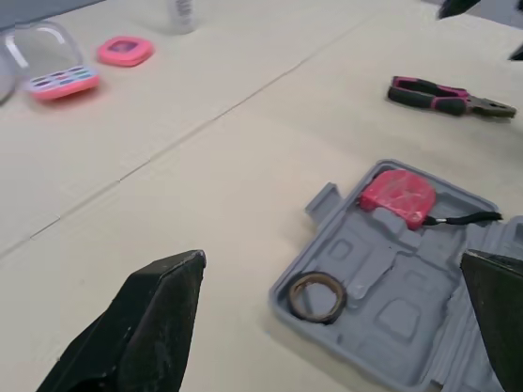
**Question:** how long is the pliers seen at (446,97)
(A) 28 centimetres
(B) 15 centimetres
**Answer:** (B) 15 centimetres

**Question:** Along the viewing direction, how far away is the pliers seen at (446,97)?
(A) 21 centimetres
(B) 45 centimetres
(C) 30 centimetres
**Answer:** (B) 45 centimetres

